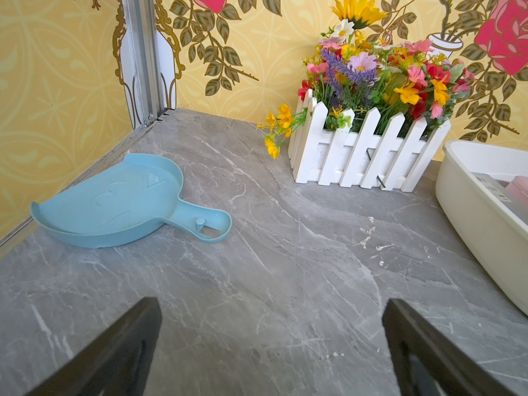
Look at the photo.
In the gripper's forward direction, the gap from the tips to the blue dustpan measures 0.16 m.
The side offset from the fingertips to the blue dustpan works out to 0.18 m to the left.
